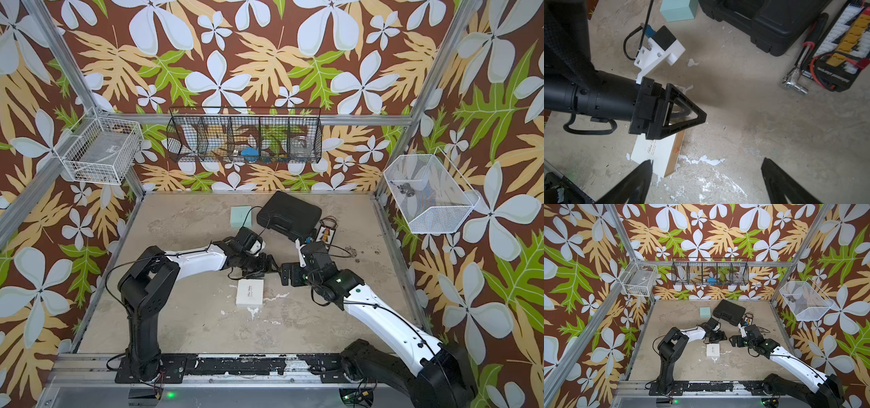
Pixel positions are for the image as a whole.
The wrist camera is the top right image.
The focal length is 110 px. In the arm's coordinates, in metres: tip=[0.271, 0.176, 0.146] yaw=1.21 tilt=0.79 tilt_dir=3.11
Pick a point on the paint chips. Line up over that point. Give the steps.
Paint chips: pixel (703, 159)
Going straight down, the gripper lands at: (729, 149)
Error right in the image ≈ -0.052 m
Error up in the image ≈ -0.021 m
Image right, in the arm's axes = (cos(yaw), sin(yaw)) = (cos(1.21), sin(1.21)) = (0.353, 0.936)
Image up, in the arm's axes = (-sin(yaw), cos(yaw)) = (-0.936, 0.353)
Move = error right × image right + error up × image up = -0.052 × (0.353, 0.936) + (-0.021) × (-0.936, 0.353) = (0.001, -0.056) m
Goal = tip + move = (0.271, 0.176) + (0.001, -0.056) = (0.272, 0.120) m
Distance to move = √(0.001² + (-0.056)²) = 0.056 m
Already lined up (within 0.02 m)? 0.056 ≥ 0.02, so no
